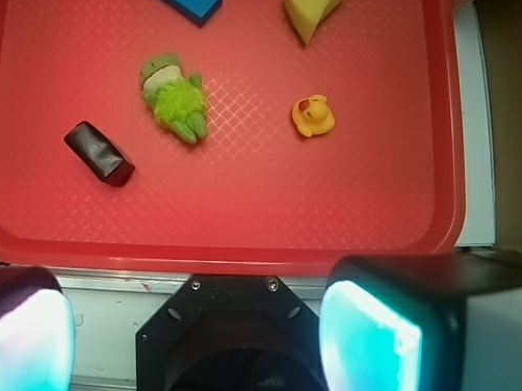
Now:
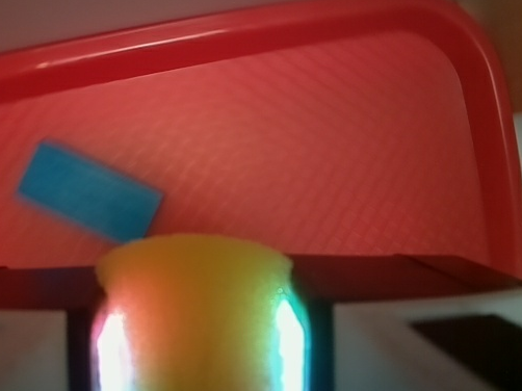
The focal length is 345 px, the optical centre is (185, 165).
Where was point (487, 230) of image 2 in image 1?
[428, 85]
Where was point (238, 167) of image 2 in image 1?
[266, 0]
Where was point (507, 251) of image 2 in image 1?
[440, 96]
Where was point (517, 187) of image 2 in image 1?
[450, 54]
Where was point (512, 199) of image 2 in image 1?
[445, 59]
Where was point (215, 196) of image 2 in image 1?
[249, 10]
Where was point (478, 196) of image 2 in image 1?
[424, 61]
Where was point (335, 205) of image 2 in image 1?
[320, 35]
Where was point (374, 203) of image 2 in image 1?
[346, 41]
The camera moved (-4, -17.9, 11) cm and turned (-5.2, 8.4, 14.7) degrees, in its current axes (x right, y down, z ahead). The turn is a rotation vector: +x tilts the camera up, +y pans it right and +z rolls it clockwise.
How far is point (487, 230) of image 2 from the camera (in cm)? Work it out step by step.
Same point in image 1: (428, 85)
Lens distortion: too large to triangulate
Estimated depth ≈ 18.9 cm
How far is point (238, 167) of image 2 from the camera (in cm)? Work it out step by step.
Same point in image 1: (266, 0)
Lens distortion: small
Without the rotation = (266, 0) rotated by (5.2, -8.4, -14.7) degrees = (168, -47)
Shift in y = -47 − 167 = -214 px
Pixels from centre = -47 − 165 = -212 px
Depth = (focal length × move down − pixels from centre × move ahead) / shift = (345 × (-17.9) − (-212) × 11) / (-214) = (-6175.5 − (-2332)) / (-214) = -3843.5 / (-214) = 18.0 cm
